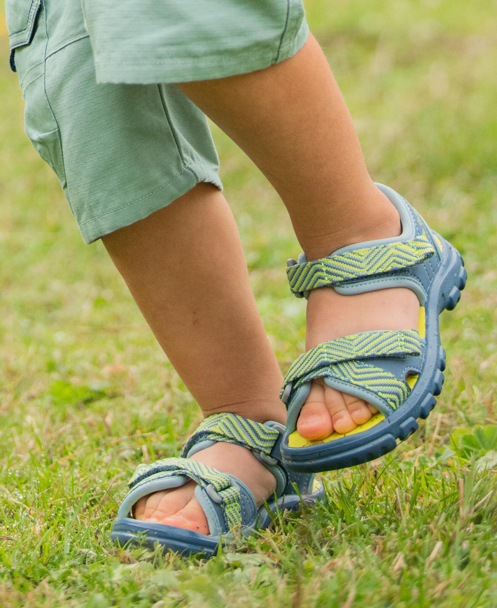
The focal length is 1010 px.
### Tell me the distance from the viewpoint to the blue sandal @ (375, 352).
a: 21 inches b: 44 inches
a

